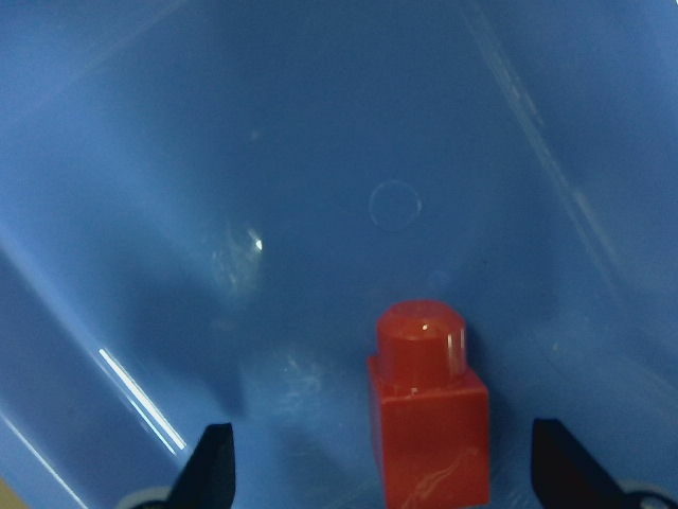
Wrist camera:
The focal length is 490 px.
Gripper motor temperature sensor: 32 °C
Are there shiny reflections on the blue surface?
Yes, there are bright reflections on the blue surface.

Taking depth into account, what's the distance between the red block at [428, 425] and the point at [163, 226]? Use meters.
0.098 m.

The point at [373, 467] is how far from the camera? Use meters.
0.173 m.

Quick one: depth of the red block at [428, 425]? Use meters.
0.138 m.

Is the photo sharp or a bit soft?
The photo is a bit soft and grainy.

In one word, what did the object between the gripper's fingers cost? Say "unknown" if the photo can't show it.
Unknown

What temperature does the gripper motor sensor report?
32 °C

